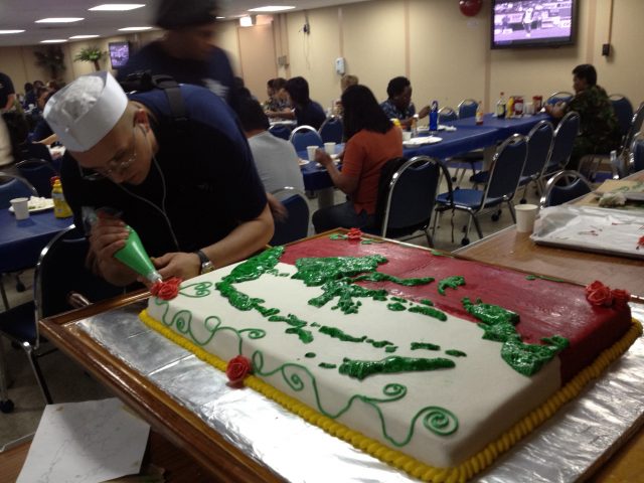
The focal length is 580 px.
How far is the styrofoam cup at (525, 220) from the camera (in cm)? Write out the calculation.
Edge pixels: (526, 203), (526, 233)
True size ≈ 10.1 cm
Apparent size = 233 − 203 = 30 px
Distance = focal length × true size ÷ apparent size = 580 × 10.1 ÷ 30 = 195.3 cm
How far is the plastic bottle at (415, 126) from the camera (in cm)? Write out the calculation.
Edge pixels: (416, 113), (414, 136)
True size ≈ 18.7 cm
Apparent size = √((416 − 414)² + (136 − 113)²) = 23 px
Distance = focal length × true size ÷ apparent size = 580 × 18.7 ÷ 23 = 471.6 cm
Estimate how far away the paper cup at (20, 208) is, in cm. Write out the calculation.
Edge pixels: (20, 197), (20, 220)
True size ≈ 10.9 cm
Apparent size = 220 − 197 = 23 px
Distance = focal length × true size ÷ apparent size = 580 × 10.9 ÷ 23 = 274.9 cm
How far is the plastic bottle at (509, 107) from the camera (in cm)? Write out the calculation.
Edge pixels: (510, 96), (508, 117)
True size ≈ 20.1 cm
Apparent size = √((510 − 508)² + (117 − 96)²) = 21 px
Distance = focal length × true size ÷ apparent size = 580 × 20.1 ÷ 21 = 555.1 cm
